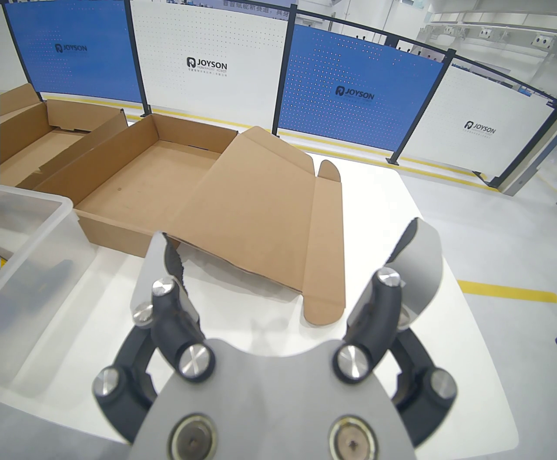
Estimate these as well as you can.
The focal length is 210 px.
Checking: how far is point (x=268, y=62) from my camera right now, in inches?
76.4 in
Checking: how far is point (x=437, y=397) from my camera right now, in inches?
2.2 in
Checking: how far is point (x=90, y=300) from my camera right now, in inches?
9.8 in
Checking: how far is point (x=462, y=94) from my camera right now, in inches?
75.7 in
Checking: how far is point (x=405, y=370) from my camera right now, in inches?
2.8 in
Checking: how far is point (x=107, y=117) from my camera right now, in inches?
18.8 in
